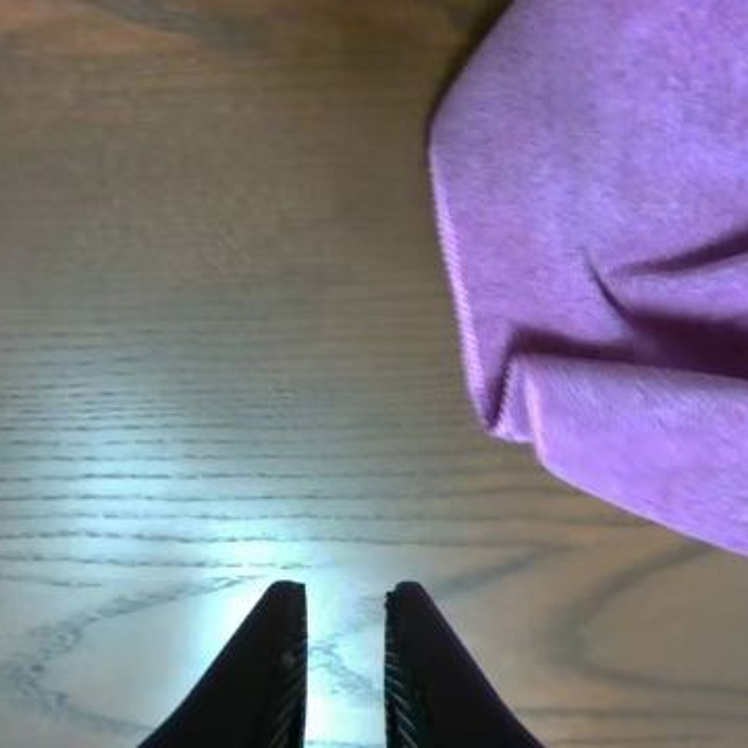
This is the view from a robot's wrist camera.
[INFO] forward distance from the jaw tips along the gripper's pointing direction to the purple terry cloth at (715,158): 6.6 inches
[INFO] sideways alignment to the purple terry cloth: Right: 5.1 inches
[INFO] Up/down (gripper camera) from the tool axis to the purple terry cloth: Up
